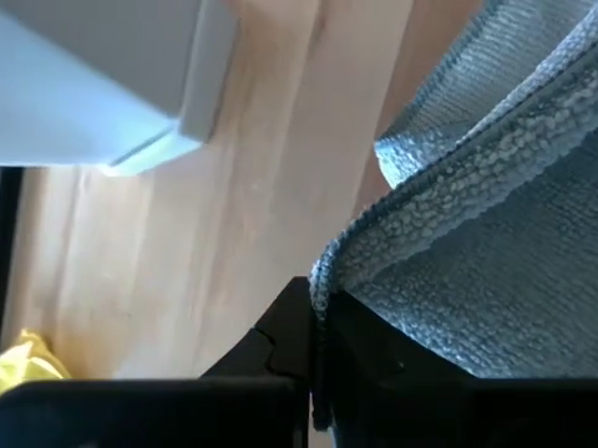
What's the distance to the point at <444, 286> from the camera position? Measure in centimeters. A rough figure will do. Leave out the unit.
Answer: 13
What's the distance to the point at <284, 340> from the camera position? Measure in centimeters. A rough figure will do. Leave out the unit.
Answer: 7
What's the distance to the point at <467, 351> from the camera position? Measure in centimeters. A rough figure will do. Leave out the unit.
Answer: 13
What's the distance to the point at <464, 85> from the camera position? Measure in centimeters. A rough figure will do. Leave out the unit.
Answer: 14
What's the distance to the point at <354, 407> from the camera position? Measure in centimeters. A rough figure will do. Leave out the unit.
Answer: 7
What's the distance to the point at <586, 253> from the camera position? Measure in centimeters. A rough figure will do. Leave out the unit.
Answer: 12
